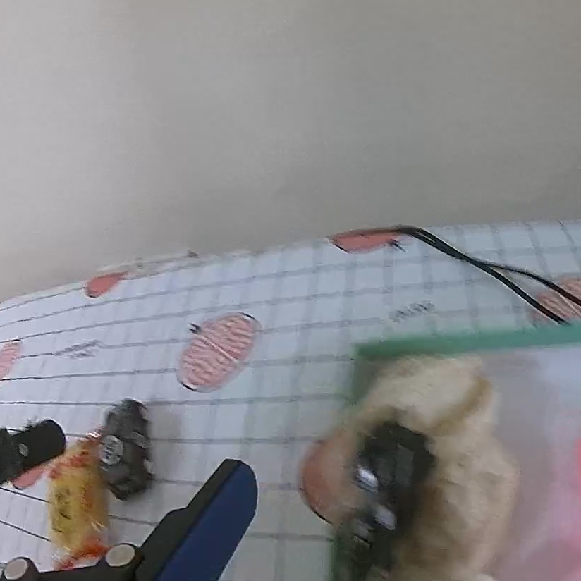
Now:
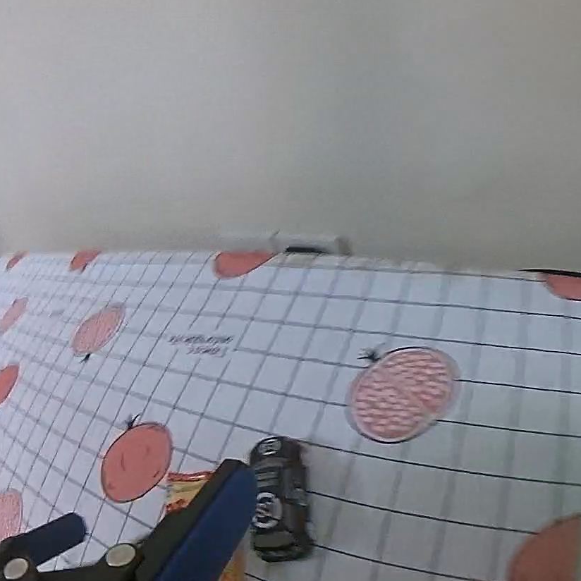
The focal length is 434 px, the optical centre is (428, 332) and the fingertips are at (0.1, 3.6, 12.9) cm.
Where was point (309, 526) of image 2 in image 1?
[147, 463]
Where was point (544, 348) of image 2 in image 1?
[330, 293]
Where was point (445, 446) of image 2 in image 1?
[249, 384]
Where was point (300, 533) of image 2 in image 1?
[137, 466]
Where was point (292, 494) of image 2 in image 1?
[131, 436]
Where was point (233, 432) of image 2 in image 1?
[99, 410]
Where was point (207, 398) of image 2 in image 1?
[81, 390]
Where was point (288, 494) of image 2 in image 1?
[128, 436]
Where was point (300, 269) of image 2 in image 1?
[147, 277]
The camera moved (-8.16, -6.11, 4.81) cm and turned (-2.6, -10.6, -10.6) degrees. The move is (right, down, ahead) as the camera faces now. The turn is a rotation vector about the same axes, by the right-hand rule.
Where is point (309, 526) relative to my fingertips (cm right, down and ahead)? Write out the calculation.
In image 1: (147, 463)
Lens distortion: large, but it has little effect on this depth
Corrected for the turn = (147, 463) rotated by (2.6, 10.6, 10.6) degrees = (237, 389)
Parallax in y = 389 - 526 = -137 px
Pixels from centre = 389 - 332 = 57 px
Depth = (focal length * move down - pixels from centre * move ahead) / parallax = (434 * (-6.11) - 57 * 4.81) / (-137) = (-2651.74 - 274.17) / (-137) = -2925.91 / (-137) = 21.4 cm
Right of the camera ~ -6.5 cm
Down from the camera ~ 10.6 cm
From the fingertips = (right, down, depth) - fingertips = (-6.5, 10.6, 21.4) - (0.1, 3.6, 12.9) = (-6.6, 7.0, 8.5) cm
Between the fingers? no
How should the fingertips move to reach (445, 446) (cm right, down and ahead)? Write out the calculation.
In image 1: (249, 384)
Lens distortion: too large to triangulate
Estimated depth ~ 23.9 cm
Right of the camera = (x - centre x) * depth / focal length = (445 - 428) * 23.9 / 434 = 0.9 cm
Down from the camera = (y - centre y) * depth / focal length = (446 - 332) * 23.9 / 434 = 6.3 cm
From the fingertips = (right, down, depth) - fingertips = (0.9, 6.3, 23.9) - (0.1, 3.6, 12.9) = (0.8, 2.7, 11.0) cm
Between the fingers? no
